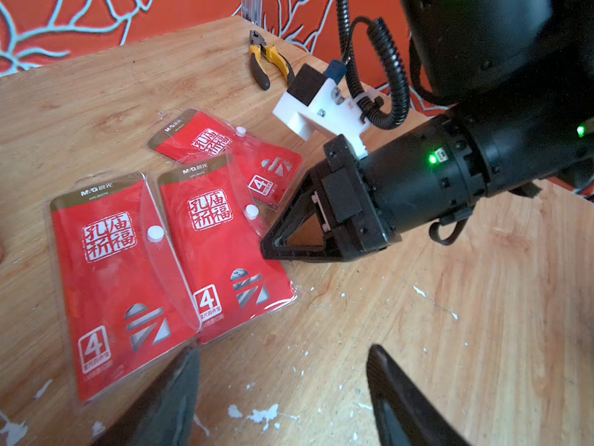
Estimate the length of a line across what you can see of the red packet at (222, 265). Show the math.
Real size: about 15.4 cm
Opposite edges: (177, 169), (248, 320)
Size in the image = sqrt((248 - 177)^2 + (320 - 169)^2) = 167 px
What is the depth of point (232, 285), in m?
0.195
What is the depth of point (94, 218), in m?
0.213
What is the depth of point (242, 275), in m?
0.200
